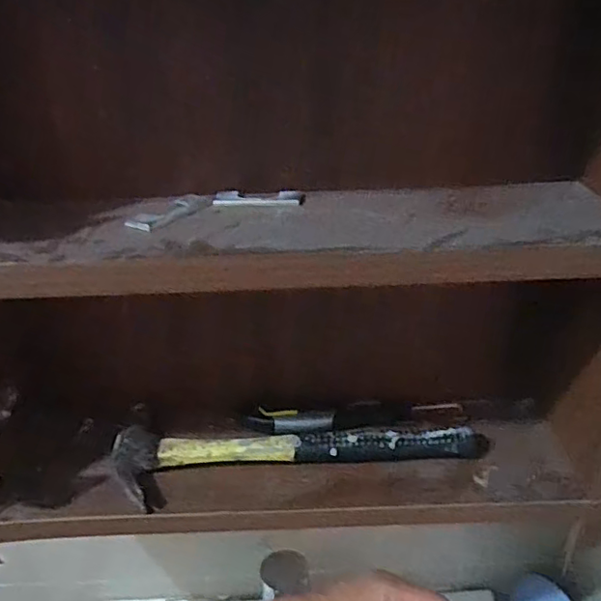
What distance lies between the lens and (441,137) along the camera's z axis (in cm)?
43.2

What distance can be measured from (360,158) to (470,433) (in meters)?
0.236

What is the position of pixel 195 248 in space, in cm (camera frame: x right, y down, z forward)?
(-6.4, -3.2, 35.7)

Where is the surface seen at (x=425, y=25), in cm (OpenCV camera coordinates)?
(8.5, -18.8, 40.1)

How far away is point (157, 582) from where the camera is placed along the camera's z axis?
2.564ft

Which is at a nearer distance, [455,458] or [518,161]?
[518,161]

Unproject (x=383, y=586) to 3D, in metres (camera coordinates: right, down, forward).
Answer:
(0.035, 0.121, 0.247)

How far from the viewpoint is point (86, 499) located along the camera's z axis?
45.2 cm

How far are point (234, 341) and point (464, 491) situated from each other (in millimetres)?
233

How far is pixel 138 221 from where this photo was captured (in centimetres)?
39.0

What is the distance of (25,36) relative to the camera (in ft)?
1.273

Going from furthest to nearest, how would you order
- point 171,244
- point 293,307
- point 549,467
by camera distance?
1. point 293,307
2. point 549,467
3. point 171,244

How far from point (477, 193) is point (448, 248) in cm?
9.5

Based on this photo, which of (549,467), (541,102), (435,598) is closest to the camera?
(435,598)

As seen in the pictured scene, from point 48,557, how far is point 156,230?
22.72 inches

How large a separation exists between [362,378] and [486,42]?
11.54 inches

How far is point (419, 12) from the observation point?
0.398m

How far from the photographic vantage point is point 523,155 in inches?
16.75

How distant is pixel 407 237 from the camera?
1.187 ft

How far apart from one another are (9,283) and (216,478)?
0.228 m

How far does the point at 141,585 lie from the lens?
780mm

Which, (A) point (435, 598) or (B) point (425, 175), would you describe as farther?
(B) point (425, 175)

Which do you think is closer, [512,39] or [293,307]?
[512,39]
